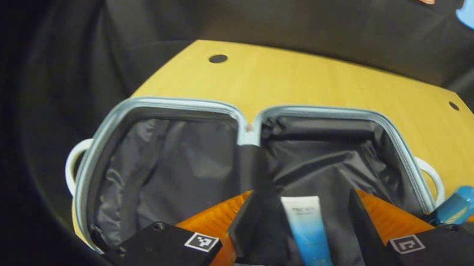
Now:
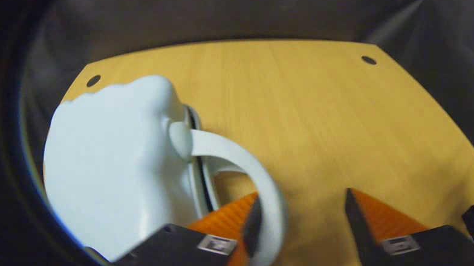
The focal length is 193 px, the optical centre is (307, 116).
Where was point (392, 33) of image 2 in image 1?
[469, 84]
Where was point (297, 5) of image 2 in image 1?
[414, 48]
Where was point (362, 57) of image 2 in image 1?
[449, 102]
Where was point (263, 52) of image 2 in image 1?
[385, 82]
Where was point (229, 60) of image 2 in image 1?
[361, 82]
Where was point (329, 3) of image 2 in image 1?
[435, 51]
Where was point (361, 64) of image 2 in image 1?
[449, 108]
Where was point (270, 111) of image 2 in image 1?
[404, 133]
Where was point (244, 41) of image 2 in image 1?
[366, 68]
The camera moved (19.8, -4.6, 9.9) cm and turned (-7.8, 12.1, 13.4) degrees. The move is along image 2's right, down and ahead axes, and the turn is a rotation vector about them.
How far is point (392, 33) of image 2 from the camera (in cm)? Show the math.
In image 1: (469, 84)
Lens distortion: too large to triangulate
Depth ≈ 61.0 cm
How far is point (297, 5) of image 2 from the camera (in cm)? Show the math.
In image 1: (414, 48)
Lens distortion: too large to triangulate
Depth ≈ 47.2 cm
